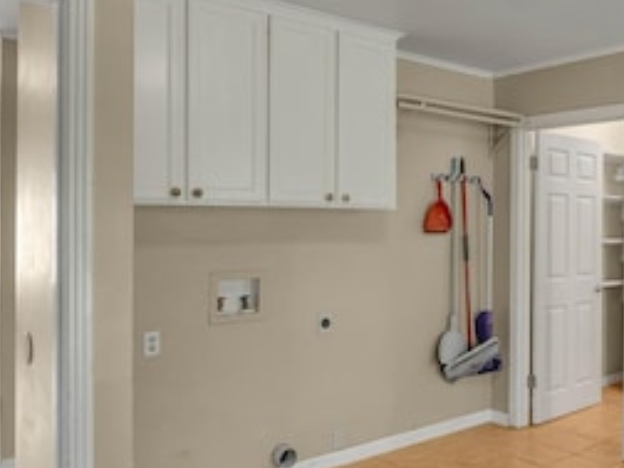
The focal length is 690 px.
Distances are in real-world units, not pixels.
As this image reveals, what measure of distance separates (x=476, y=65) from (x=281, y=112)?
169cm

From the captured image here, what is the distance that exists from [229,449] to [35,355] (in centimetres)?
123

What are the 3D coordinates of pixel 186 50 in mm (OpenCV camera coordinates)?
(-510, -808, 3227)

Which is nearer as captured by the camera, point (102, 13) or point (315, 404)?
point (102, 13)

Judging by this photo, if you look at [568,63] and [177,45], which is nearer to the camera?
[177,45]

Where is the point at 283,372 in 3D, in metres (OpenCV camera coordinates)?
(-0.11, 0.75, 3.87)

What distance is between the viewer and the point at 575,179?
4.81 meters

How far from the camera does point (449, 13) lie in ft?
11.3

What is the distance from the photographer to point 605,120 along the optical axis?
13.1 ft

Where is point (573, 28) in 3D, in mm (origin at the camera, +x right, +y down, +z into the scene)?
(1425, -1121, 3548)

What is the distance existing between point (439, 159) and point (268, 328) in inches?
62.1

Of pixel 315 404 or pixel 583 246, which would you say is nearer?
pixel 315 404

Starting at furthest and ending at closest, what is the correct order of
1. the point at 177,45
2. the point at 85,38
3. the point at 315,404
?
the point at 315,404 > the point at 177,45 > the point at 85,38

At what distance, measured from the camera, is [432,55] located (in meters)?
4.33

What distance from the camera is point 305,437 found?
3956 millimetres

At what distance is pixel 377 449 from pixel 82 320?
247cm

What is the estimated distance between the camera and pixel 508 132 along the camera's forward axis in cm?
460

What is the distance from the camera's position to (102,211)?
2.29m

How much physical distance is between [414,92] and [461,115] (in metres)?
0.33

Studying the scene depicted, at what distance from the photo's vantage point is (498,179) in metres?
4.67

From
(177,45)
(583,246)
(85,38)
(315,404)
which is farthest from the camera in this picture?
(583,246)

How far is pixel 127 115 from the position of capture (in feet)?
7.64

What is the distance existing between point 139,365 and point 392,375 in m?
1.53
